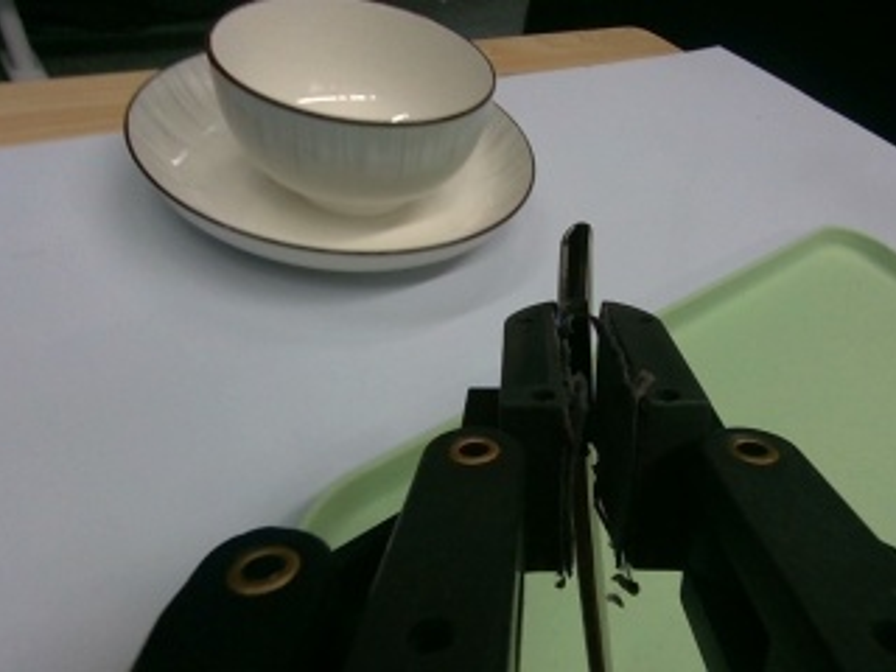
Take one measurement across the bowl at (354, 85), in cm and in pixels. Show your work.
Physical span ≈ 10.2 cm
Edge pixels: (222, 107), (491, 107)
Span in the image = 491 - 222 = 269 px
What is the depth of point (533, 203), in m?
0.34
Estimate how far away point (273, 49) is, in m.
0.27
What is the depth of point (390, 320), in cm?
25.1
